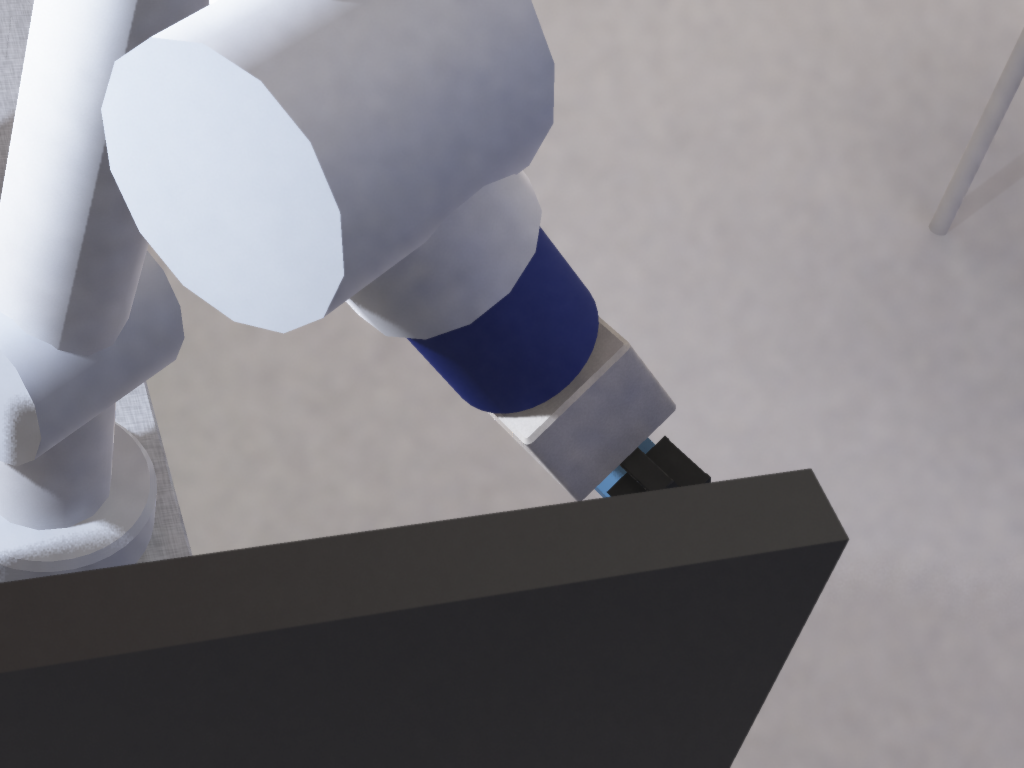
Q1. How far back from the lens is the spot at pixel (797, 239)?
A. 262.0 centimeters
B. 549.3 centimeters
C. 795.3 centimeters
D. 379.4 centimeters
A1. A

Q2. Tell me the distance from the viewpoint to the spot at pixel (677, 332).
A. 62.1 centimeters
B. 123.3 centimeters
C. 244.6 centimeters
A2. C

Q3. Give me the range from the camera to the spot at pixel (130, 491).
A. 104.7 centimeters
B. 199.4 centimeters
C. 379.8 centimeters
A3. A

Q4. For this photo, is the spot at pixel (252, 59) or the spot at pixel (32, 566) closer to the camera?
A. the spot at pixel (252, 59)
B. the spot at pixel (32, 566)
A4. A

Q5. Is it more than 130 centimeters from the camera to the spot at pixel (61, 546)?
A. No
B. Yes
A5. A

